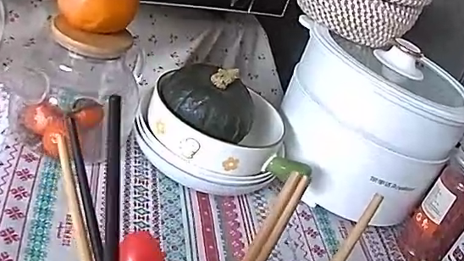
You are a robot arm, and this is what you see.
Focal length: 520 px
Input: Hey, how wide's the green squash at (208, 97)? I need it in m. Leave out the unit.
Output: 0.100
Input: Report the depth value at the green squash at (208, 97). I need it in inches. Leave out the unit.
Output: 20.7
